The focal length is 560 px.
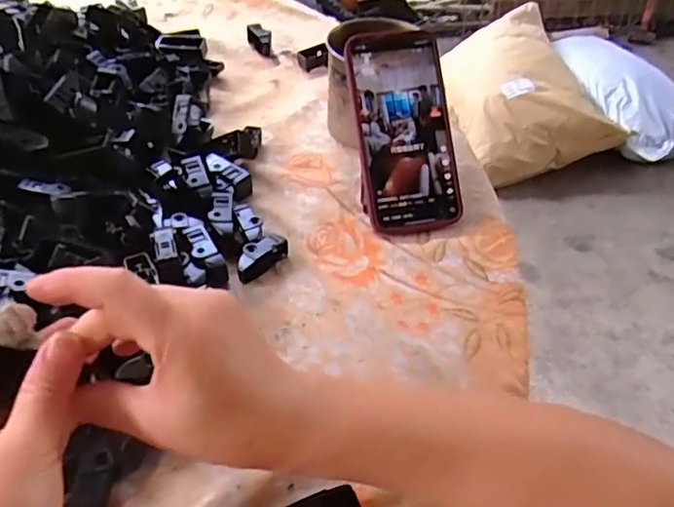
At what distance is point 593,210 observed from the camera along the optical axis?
4.694 ft

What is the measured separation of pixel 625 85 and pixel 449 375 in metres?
1.29

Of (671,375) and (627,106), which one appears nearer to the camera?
(671,375)

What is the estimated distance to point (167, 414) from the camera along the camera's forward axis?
0.24 metres

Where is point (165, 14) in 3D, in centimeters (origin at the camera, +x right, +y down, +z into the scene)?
(-21.5, -29.9, 69.9)

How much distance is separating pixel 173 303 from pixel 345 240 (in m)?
0.23

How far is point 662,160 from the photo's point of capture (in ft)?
4.71

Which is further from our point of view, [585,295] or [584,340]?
[585,295]

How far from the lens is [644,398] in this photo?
3.835ft

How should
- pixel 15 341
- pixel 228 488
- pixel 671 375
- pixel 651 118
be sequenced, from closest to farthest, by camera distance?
pixel 15 341
pixel 228 488
pixel 671 375
pixel 651 118

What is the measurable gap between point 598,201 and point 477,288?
1.18 meters

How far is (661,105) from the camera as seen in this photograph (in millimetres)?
1367

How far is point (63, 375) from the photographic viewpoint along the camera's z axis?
0.797 ft

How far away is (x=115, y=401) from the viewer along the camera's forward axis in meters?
0.25

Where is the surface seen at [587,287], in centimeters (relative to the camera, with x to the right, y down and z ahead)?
(61.2, 8.2, 136.4)

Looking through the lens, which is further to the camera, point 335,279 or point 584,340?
point 584,340

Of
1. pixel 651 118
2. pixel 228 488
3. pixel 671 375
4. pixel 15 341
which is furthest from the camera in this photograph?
pixel 651 118

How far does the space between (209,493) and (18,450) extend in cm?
12.5

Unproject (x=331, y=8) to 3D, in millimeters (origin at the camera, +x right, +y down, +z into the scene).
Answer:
(-16, -740, 1690)

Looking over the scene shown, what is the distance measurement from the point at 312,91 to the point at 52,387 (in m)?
0.43

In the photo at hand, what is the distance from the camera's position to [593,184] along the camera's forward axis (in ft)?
4.78

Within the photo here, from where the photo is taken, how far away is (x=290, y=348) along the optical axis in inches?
15.10

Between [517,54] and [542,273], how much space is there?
57.0 centimetres
